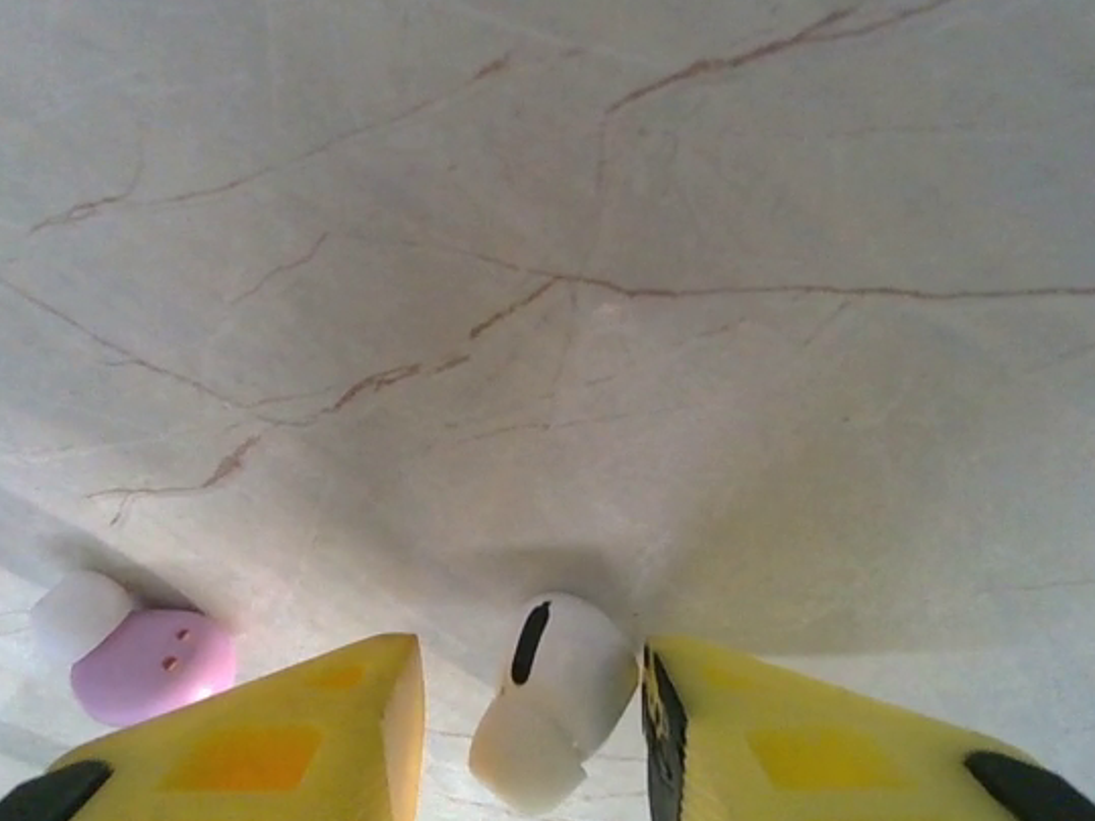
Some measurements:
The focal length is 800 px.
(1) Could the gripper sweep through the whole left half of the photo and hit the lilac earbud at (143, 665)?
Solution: yes
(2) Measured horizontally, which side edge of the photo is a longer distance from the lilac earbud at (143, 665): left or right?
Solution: right
